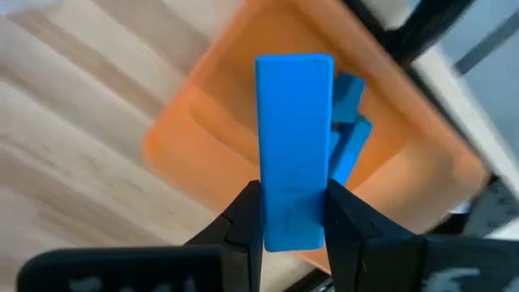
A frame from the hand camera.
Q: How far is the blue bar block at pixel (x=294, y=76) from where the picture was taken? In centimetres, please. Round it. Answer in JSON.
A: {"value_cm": 8}
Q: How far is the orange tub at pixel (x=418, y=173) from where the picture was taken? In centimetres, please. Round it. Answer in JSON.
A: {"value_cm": 23}
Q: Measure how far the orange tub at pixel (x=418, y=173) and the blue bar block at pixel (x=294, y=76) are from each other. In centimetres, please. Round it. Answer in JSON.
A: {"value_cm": 20}
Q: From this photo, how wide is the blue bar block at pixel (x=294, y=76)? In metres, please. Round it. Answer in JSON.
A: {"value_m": 0.02}
